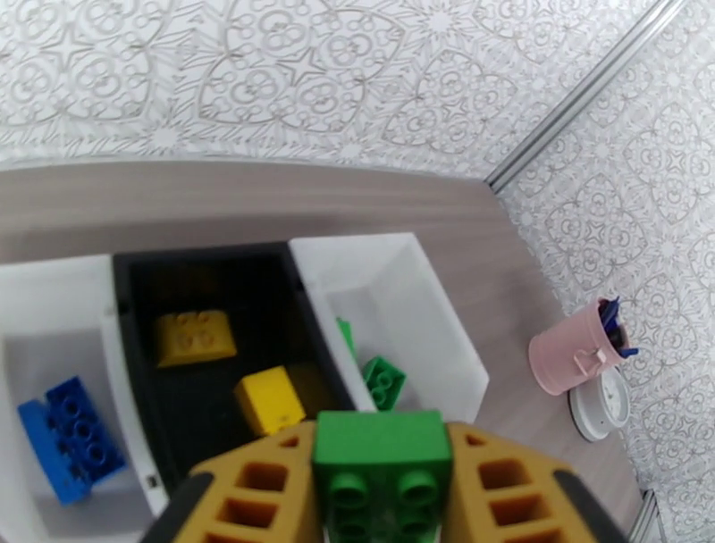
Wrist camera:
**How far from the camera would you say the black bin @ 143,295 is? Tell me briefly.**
Close to 19.9 cm.

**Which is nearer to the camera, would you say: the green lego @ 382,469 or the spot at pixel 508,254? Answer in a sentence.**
I'd say the green lego @ 382,469.

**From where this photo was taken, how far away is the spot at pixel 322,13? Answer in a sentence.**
It's 28.7 cm away.

